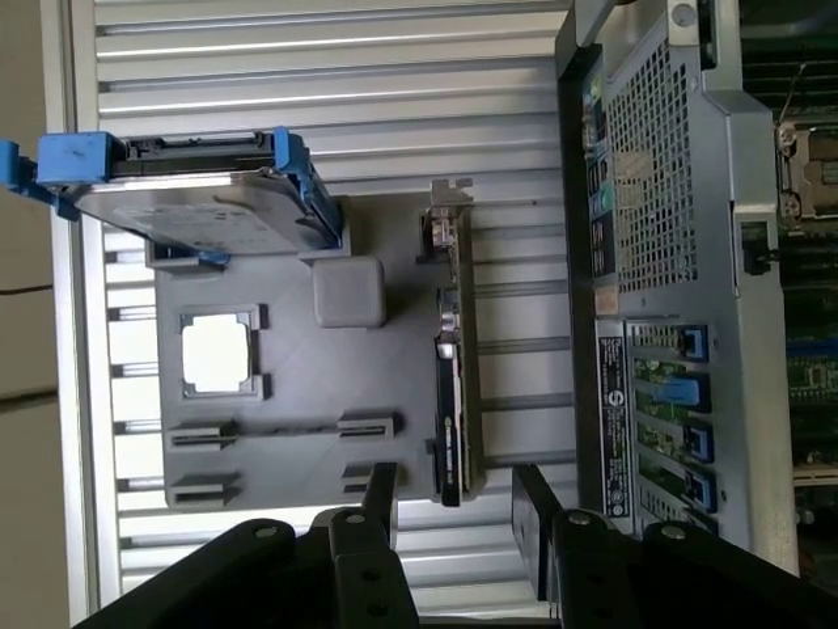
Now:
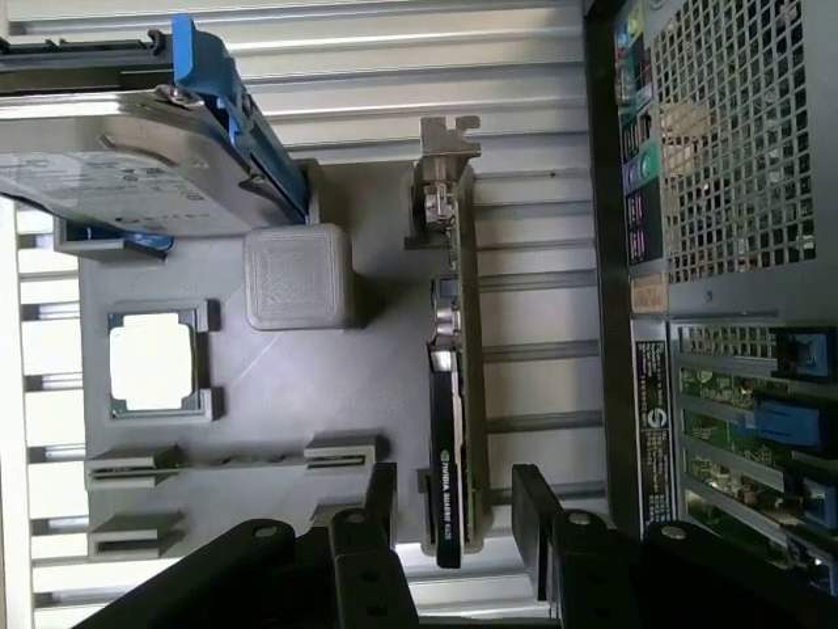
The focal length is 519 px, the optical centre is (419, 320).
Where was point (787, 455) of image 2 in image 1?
[686, 414]
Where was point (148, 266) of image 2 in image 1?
[210, 277]
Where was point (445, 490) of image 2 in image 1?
[448, 447]
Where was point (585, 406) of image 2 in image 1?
[560, 389]
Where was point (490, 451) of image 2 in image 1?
[483, 425]
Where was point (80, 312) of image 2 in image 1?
[156, 314]
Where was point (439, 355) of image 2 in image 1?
[443, 347]
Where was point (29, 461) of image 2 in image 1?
[114, 434]
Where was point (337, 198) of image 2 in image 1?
[362, 224]
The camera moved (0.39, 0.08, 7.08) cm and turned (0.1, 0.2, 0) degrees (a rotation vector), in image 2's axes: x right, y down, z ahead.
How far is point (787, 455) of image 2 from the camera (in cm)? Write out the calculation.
In image 1: (686, 414)
Lens distortion: small
With the camera's turn undone = (686, 414) rotated by (-0.1, -0.2, 0) degrees = (684, 415)
Disparity in x = 684 − 787 = -103 px
Pixels from centre = 684 − 419 = 265 px
Depth = (focal length × move right − pixels from centre × move ahead) / disparity = (519 × 0.39 − 265 × 7.08) / (-103) = (202.41 − 1876.2) / (-103) = -1673.79 / (-103) = 16.3 cm
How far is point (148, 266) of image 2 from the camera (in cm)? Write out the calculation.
In image 1: (210, 277)
Lens distortion: small
With the camera's turn undone = (210, 277) rotated by (-0.1, -0.2, 0) degrees = (208, 278)
Disparity in x = 208 − 148 = 60 px
Pixels from centre = 208 − 419 = -211 px
Depth = (focal length × move right − pixels from centre × move ahead) / disparity = (519 × 0.39 − (-211) × 7.08) / 60 = (202.41 − (-1493.88)) / 60 = 1696.29 / 60 = 28.3 cm
